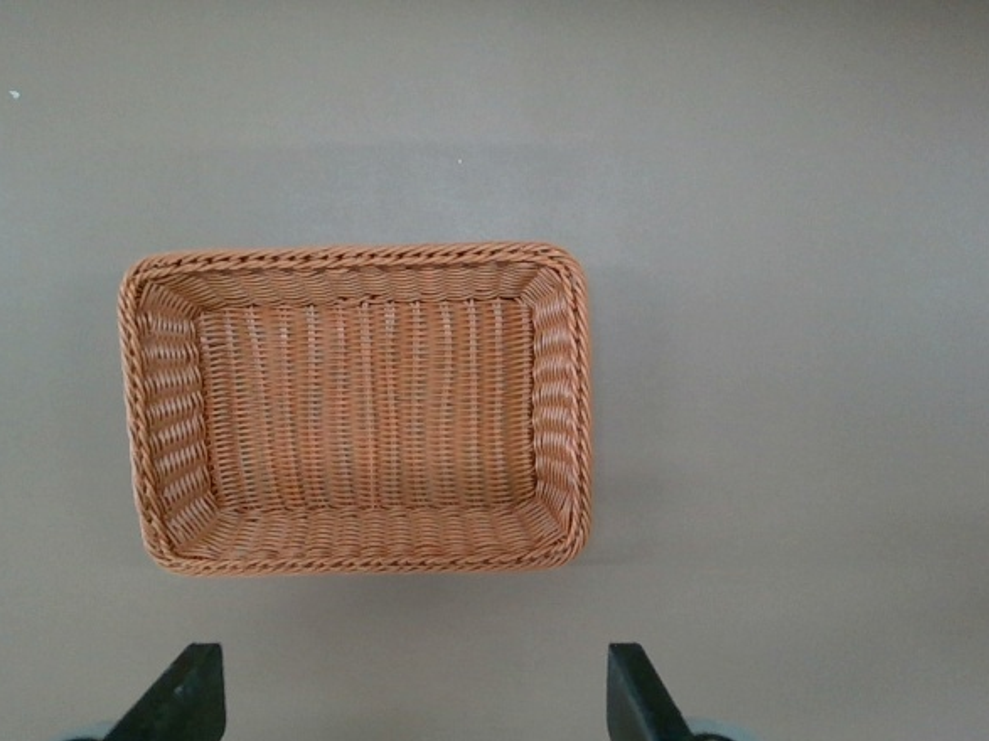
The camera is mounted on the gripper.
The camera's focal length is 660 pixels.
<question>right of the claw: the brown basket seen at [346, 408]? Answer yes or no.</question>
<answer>No.</answer>
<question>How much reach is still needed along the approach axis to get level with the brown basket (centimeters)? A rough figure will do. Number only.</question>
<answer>39</answer>
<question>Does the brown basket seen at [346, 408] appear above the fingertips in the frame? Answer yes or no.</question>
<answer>Yes.</answer>
